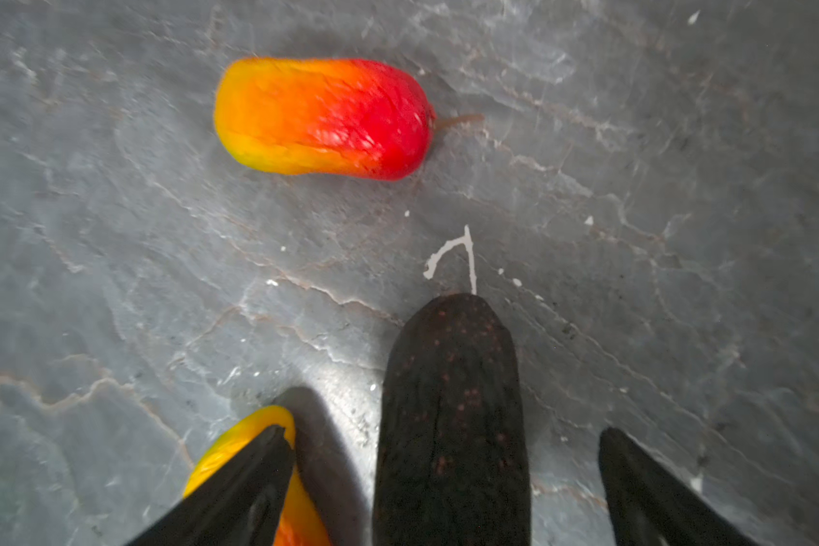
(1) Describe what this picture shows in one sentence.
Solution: A close view of a grey, veined surface with a red and yellow fruit-like object, a long dark object, and another partly hidden yellow object, with dark gripper fingers at the bottom edge.
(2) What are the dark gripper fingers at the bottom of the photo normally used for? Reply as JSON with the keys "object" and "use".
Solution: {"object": "gripper fingers", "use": "grasping and holding objects"}
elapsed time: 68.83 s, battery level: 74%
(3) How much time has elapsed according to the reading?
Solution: The elapsed time is 68.83 s.
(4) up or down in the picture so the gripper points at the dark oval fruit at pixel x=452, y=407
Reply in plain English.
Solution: Pointing the TCP at the dark oval fruit at pixel x=452, y=407 means moving it in the image up.
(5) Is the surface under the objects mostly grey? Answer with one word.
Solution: Yes
